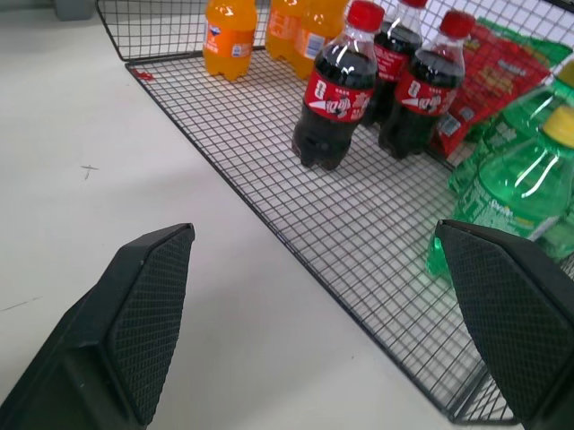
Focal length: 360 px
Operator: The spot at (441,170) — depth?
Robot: 17.6 inches
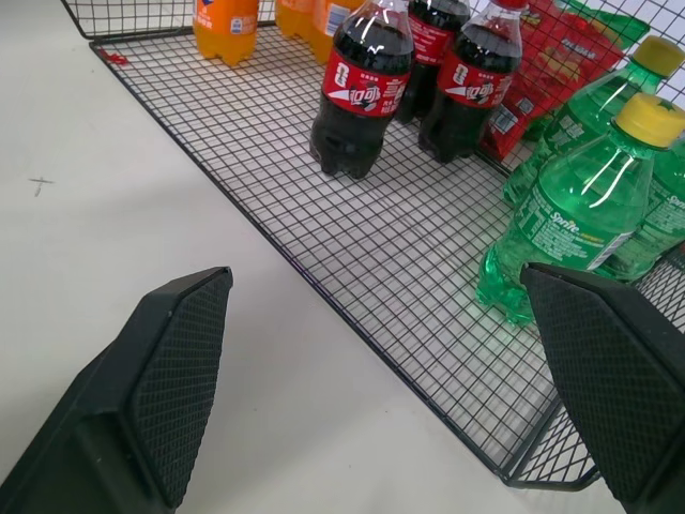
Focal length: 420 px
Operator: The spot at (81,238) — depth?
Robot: 10.2 inches
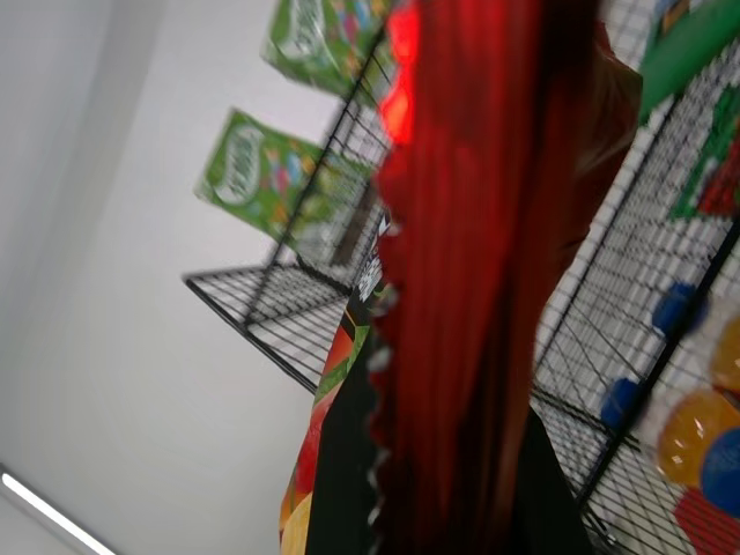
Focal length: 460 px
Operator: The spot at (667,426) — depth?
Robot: 10.9 inches
